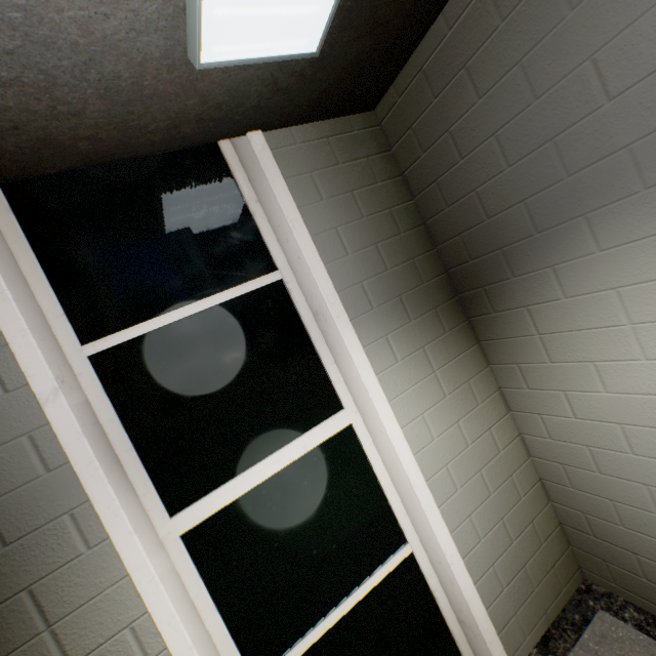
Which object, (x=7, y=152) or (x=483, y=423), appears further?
(x=483, y=423)

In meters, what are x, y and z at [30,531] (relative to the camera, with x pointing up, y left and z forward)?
(-0.74, 1.09, 1.20)

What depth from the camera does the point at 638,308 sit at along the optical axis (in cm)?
133

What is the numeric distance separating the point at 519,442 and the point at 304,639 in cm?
166

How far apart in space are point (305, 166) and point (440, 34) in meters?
0.85

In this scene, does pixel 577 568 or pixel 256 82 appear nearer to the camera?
pixel 256 82

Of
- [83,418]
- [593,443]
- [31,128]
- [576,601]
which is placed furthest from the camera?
[576,601]

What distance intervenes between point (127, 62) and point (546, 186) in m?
1.65

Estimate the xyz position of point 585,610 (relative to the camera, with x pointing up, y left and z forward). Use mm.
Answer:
(-1744, -1592, 2025)

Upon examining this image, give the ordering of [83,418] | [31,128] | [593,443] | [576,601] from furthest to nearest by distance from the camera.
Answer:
[576,601], [593,443], [83,418], [31,128]

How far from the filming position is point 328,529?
1.79 metres

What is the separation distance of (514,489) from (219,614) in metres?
1.79

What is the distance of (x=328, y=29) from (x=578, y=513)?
2.83 metres

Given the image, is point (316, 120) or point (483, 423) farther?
point (483, 423)

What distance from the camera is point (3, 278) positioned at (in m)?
1.25

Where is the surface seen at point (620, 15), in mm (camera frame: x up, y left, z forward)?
(996, -934, 1047)

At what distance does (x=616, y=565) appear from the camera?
1.94 metres

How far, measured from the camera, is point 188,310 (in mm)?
1647

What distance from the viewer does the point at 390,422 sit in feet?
5.83

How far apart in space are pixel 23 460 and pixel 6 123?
1.17 metres

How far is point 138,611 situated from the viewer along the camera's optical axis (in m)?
1.28

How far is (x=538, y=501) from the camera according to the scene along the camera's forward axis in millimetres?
2135

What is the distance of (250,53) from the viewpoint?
3.86 feet
